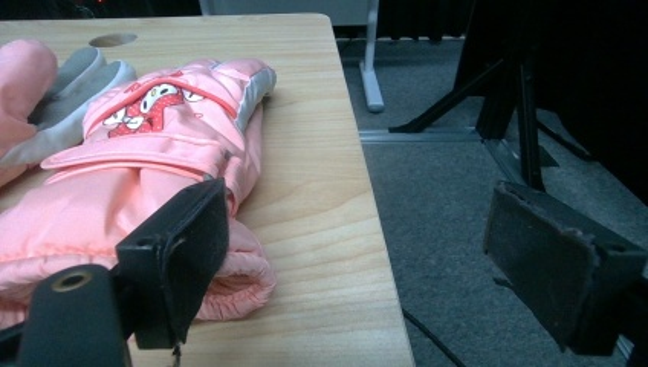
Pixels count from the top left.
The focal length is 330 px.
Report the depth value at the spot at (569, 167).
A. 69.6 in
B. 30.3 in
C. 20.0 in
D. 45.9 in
D.
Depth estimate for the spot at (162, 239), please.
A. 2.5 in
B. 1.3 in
A.
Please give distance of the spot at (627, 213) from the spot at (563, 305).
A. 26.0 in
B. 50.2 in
B.
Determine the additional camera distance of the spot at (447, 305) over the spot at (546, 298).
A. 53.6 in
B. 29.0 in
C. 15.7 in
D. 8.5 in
B.
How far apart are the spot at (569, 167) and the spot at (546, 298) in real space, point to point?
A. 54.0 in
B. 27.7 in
A.
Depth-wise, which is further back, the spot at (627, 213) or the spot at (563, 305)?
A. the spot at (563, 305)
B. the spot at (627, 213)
B.
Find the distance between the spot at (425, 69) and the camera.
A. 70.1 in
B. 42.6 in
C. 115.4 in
A.
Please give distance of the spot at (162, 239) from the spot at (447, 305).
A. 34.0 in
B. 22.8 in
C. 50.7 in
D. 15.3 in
A.
